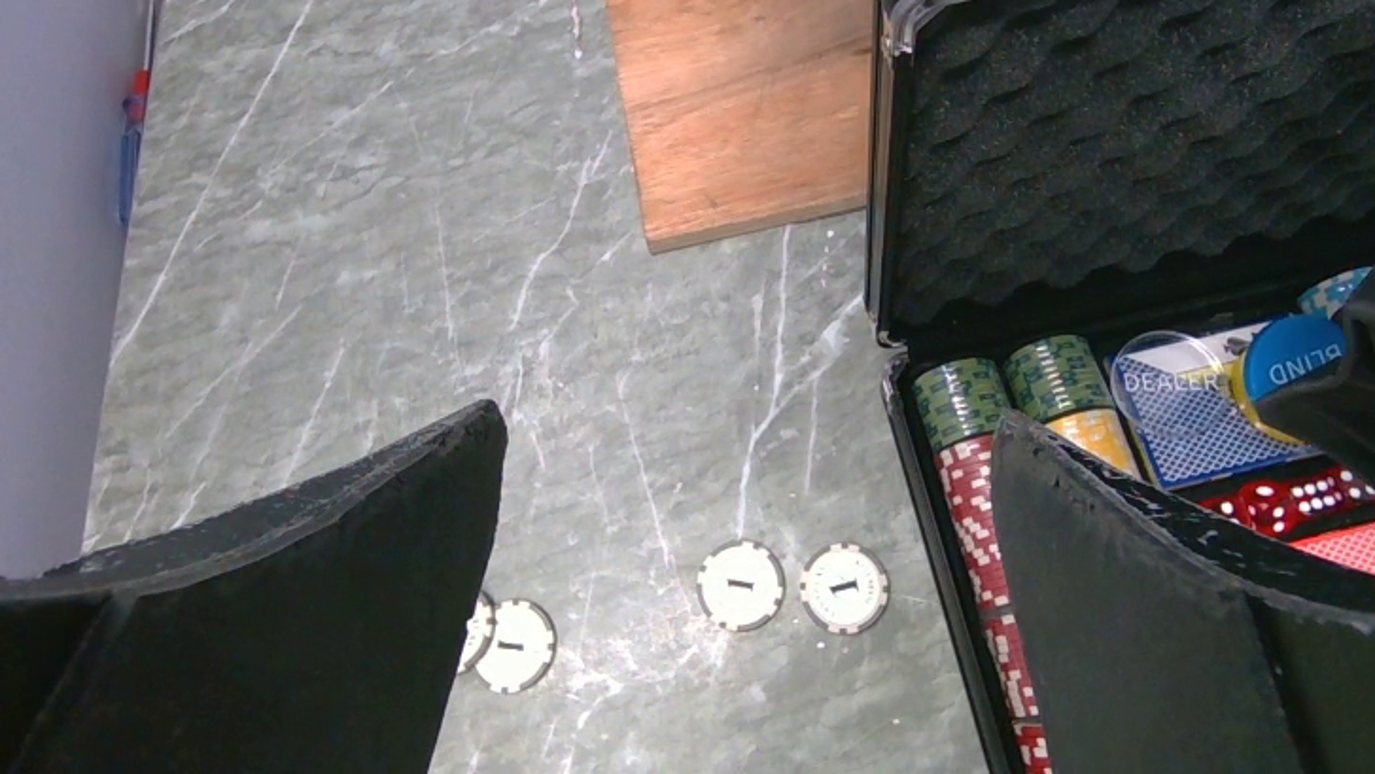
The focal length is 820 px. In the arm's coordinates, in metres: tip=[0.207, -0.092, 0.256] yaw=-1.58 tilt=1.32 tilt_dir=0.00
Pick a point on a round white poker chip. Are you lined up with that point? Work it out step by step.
Round white poker chip: pixel (740, 574)
Where the gripper would land if lowered vertically: (790, 590)
Offset right in the image ≈ -0.023 m
Offset up in the image ≈ 0.007 m
Image right, in the arm's axes = (cos(yaw), sin(yaw)) = (cos(-1.58), sin(-1.58)) = (-0.009, -1.000)
Image up, in the arm's axes = (-sin(yaw), cos(yaw)) = (1.000, -0.009)
Move = offset right × image right + offset up × image up = -0.023 × (-0.009, -1.000) + 0.007 × (1.000, -0.009) = (0.007, 0.023) m
Goal = tip + move = (0.207, -0.092) + (0.007, 0.023) = (0.214, -0.069) m
Distance to move = √(0.007² + 0.023²) = 0.024 m
Lined up (within 0.02 m)? 0.024 ≥ 0.02, so no
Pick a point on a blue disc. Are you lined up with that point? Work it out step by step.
Blue disc: pixel (1298, 343)
Where the gripper would land if lowered vertically: (790, 590)
Offset right in the image ≈ 0.225 m
Offset up in the image ≈ 0.098 m
Image right, in the arm's axes = (cos(yaw), sin(yaw)) = (cos(-1.58), sin(-1.58)) = (-0.009, -1.000)
Image up, in the arm's axes = (-sin(yaw), cos(yaw)) = (1.000, -0.009)
Move = offset right × image right + offset up × image up = 0.225 × (-0.009, -1.000) + 0.098 × (1.000, -0.009) = (0.096, -0.226) m
Goal = tip + move = (0.207, -0.092) + (0.096, -0.226) = (0.303, -0.318) m
Distance to move = √(0.096² + (-0.226)²) = 0.246 m
Lined up (within 0.02 m)? 0.246 ≥ 0.02, so no
